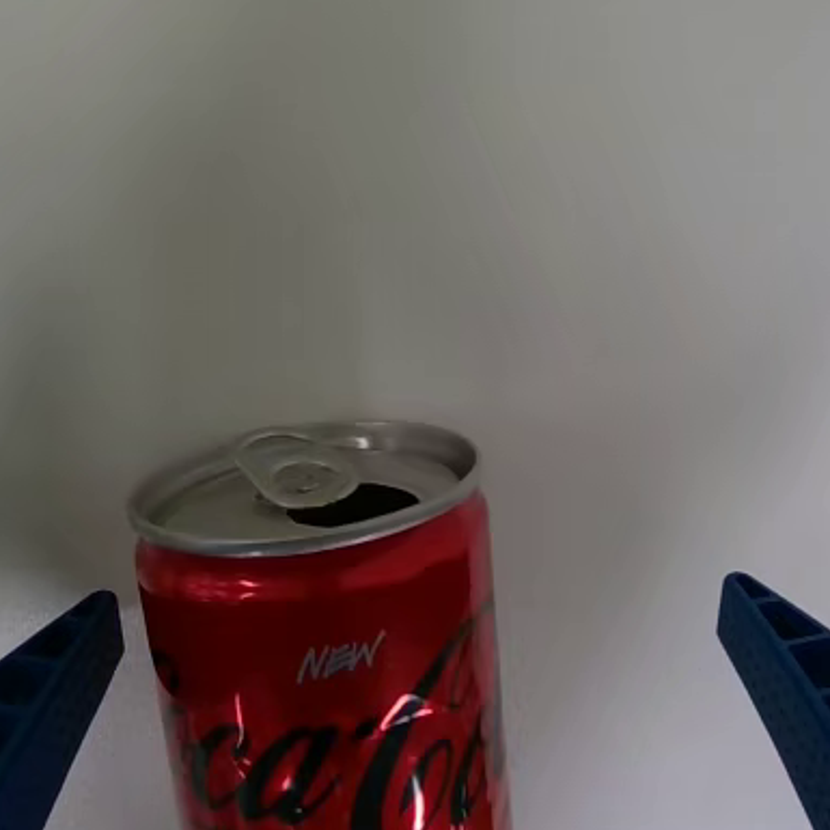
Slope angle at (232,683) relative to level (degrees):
36
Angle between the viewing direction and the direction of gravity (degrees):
21
